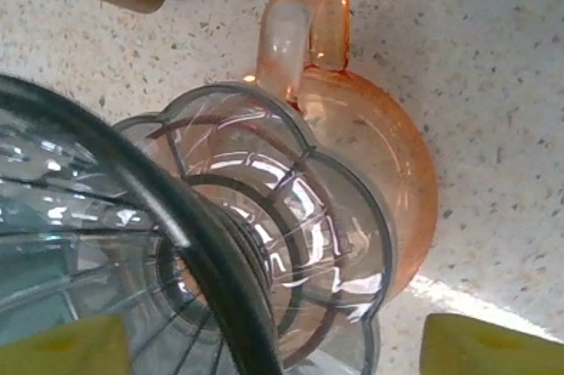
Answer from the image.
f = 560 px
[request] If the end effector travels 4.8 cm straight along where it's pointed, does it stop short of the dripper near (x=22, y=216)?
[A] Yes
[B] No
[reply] B
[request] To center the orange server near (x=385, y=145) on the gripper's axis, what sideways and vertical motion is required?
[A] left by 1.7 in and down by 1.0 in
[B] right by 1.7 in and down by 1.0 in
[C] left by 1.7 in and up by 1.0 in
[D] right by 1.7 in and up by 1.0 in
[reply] B
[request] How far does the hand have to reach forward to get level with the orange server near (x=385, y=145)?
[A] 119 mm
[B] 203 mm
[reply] A
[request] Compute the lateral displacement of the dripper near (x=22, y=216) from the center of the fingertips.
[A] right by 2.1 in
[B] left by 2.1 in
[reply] B
